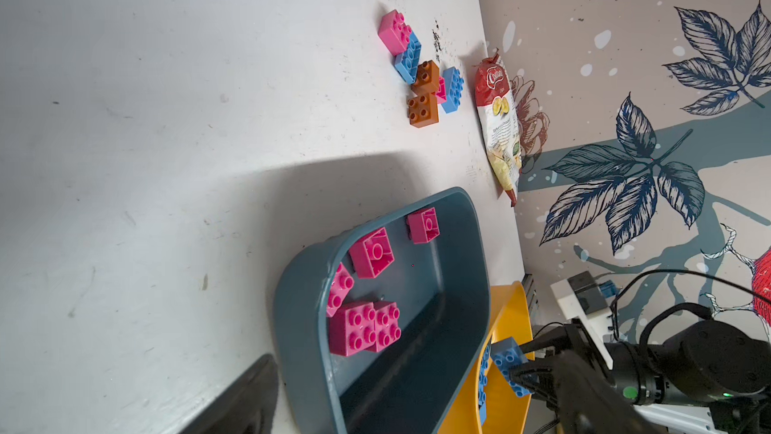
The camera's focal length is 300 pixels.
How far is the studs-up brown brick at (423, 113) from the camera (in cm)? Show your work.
Real size: about 3.8 cm
Edges: (422, 94), (424, 126)
Size in the image = sqrt((424 - 422)^2 + (126 - 94)^2) = 32 px
Distance = focal length * real size / size in the image = 300 * 3.8 / 32 = 35.6 cm
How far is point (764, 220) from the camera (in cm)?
55.6
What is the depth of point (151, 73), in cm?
16.2
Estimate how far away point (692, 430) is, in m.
0.344
